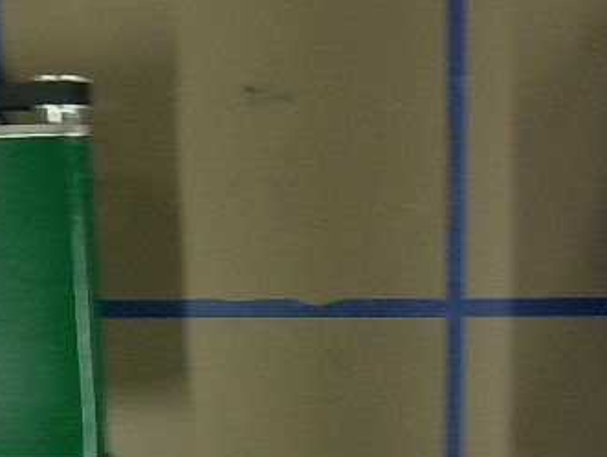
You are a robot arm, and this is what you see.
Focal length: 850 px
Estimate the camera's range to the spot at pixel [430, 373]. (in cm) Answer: It's about 45.9 centimetres away.
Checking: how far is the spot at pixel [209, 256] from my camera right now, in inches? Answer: I'd say 17.6 inches.
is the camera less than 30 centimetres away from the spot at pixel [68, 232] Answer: No.
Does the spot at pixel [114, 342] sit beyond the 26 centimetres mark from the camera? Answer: Yes.
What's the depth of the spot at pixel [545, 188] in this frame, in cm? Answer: Roughly 45.7 centimetres from the viewpoint.
